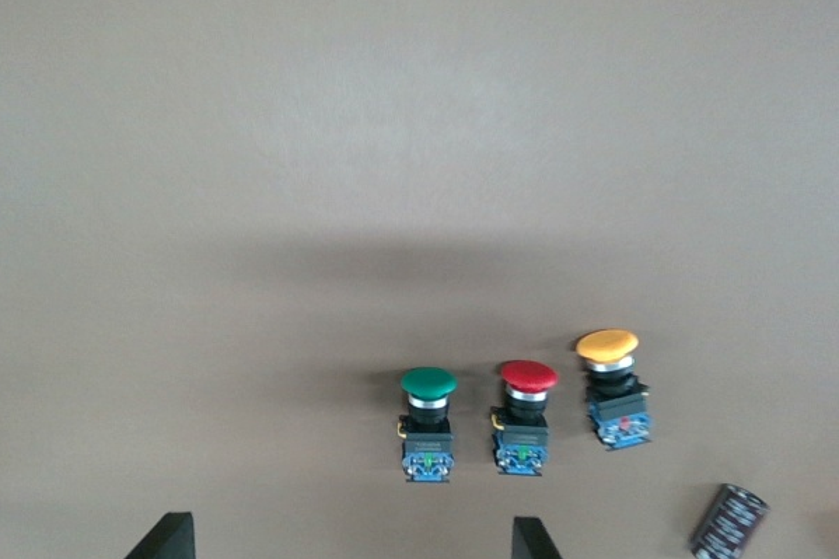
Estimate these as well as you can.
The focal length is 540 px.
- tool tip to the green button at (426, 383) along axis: 0.22 meters
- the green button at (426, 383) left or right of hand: right
